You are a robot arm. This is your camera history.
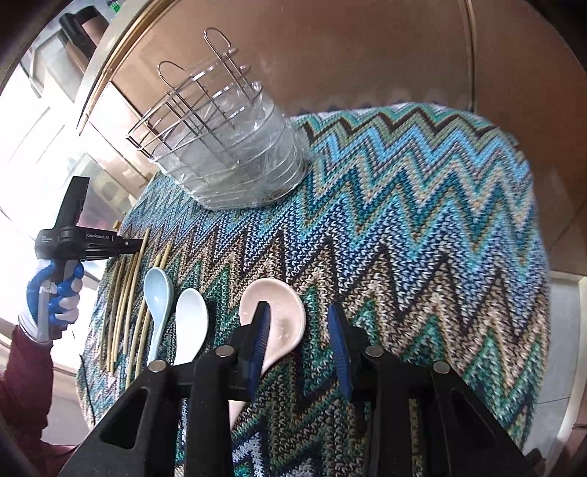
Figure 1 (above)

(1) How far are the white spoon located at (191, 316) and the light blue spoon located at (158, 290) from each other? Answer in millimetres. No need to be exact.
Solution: 67 millimeters
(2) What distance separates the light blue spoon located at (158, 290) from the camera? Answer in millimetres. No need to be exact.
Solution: 216 millimeters
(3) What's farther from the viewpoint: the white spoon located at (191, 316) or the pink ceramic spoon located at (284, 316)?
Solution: the white spoon
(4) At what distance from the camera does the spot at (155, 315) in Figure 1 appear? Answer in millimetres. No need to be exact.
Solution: 205 millimeters
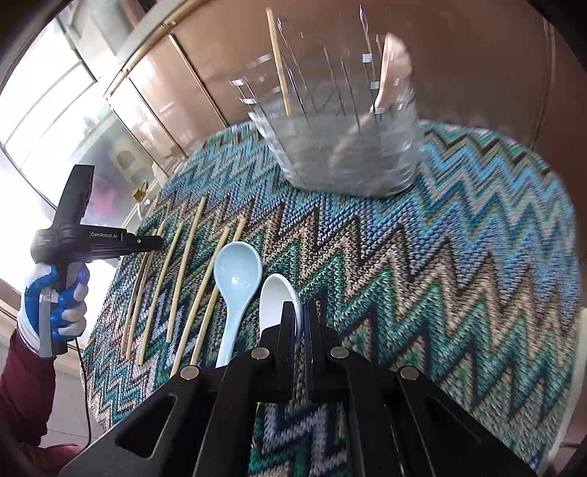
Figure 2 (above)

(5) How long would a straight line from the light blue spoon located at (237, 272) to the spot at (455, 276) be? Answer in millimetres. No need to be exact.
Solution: 183 millimeters
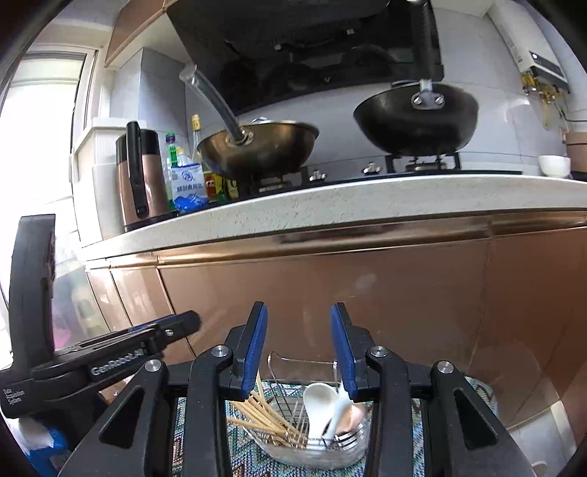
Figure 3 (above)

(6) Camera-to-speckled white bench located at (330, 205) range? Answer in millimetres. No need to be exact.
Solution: 257 millimeters
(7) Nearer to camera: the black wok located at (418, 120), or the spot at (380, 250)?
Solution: the spot at (380, 250)
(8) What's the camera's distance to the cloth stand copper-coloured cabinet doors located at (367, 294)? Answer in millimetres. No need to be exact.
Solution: 286 millimeters
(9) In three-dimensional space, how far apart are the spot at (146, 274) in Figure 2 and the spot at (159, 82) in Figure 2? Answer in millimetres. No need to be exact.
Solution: 438 millimeters
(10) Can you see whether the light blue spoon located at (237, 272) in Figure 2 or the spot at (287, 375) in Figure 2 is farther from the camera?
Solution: the light blue spoon located at (237, 272) in Figure 2
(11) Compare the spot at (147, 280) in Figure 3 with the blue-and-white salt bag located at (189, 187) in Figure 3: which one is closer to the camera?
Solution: the spot at (147, 280) in Figure 3
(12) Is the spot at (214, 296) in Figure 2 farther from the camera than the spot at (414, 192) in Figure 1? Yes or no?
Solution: yes
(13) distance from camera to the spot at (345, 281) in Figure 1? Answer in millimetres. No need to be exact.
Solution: 155 millimeters
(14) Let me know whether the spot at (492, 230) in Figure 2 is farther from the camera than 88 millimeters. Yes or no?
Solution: yes
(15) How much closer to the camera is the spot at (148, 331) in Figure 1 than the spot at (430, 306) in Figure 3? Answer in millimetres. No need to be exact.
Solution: 53 millimeters
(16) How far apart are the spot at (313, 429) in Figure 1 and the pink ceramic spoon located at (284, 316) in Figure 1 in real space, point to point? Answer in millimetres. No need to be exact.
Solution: 85 millimeters
